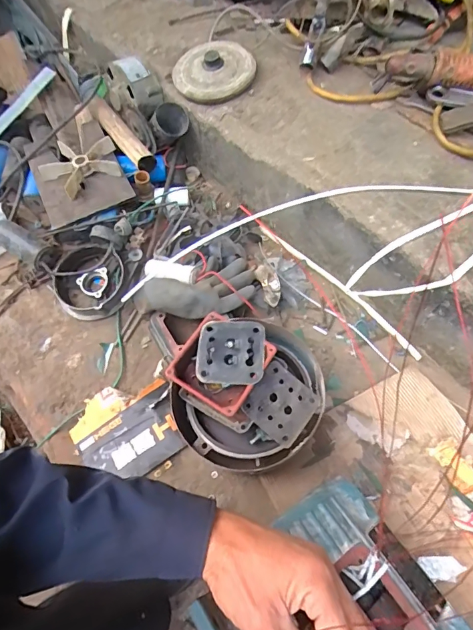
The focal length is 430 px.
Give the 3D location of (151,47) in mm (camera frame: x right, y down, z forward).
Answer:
(-162, -513, 816)

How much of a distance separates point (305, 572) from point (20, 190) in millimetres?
824

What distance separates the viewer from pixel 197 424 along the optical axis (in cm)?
56.0

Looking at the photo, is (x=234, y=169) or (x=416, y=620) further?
(x=234, y=169)

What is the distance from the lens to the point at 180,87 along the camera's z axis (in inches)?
29.28

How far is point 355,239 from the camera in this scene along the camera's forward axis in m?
0.61

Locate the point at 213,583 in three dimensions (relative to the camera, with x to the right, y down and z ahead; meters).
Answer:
(-0.016, 0.189, 0.299)

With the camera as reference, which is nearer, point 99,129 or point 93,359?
point 93,359

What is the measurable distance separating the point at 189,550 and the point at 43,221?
0.74 meters

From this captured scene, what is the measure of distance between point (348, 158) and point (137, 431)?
50.8 cm

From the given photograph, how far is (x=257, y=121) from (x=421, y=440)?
55.0 cm

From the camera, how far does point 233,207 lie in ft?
2.69

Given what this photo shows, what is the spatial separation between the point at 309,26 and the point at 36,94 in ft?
2.01

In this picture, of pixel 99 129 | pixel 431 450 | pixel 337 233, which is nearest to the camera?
pixel 431 450

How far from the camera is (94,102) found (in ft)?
2.85

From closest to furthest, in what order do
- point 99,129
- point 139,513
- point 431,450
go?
point 139,513 → point 431,450 → point 99,129

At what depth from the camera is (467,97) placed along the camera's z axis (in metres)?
0.62

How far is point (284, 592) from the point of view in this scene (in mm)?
288

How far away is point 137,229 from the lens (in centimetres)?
77.4

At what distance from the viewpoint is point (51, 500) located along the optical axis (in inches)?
12.26

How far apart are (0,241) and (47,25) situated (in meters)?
0.80

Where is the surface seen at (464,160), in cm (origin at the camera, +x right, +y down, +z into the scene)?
(31.9, -21.6, 59.6)

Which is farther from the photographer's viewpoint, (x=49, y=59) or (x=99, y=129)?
(x=49, y=59)
